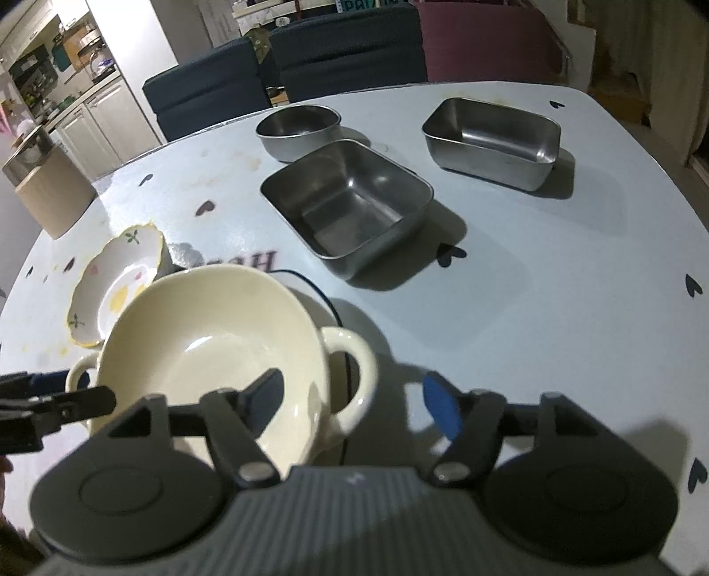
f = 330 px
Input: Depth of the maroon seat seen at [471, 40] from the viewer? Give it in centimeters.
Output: 118.5
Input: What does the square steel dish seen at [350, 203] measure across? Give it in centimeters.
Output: 10.6
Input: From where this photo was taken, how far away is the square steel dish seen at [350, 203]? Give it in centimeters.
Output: 30.4
